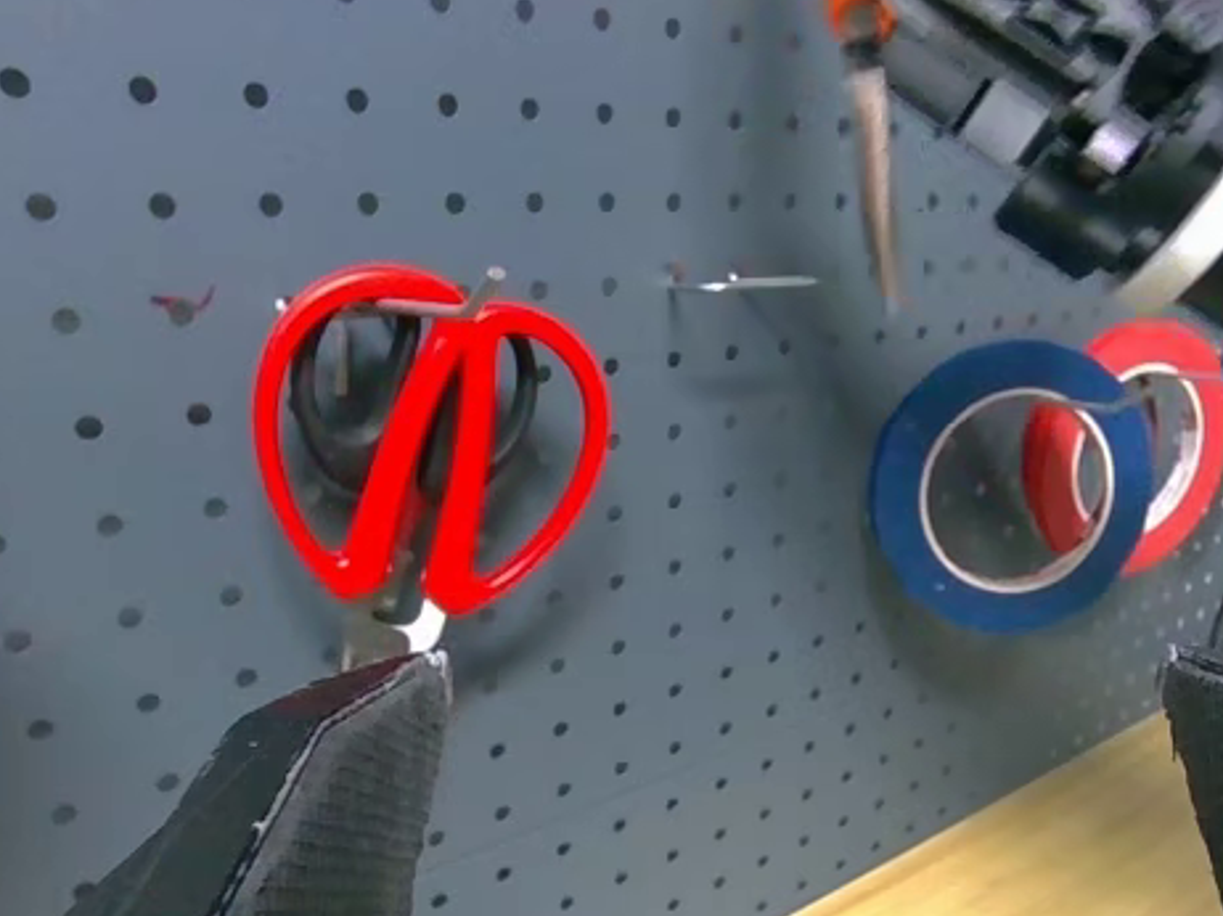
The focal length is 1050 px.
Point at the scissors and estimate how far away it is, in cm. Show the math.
Pixel: (403, 448)
Opposite edges: (357, 268), (507, 592)
Size in pixels = √((507 - 357)² + (592 - 268)²) = 357 px
True size ≈ 9.0 cm
Depth = focal length · true size / size in pixels = 1050 · 9.0 / 357 = 26.5 cm
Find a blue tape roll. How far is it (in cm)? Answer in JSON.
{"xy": [1044, 369], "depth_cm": 39.4}
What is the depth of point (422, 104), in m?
0.28
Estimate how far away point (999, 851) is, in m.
0.50
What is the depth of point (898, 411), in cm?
40.3
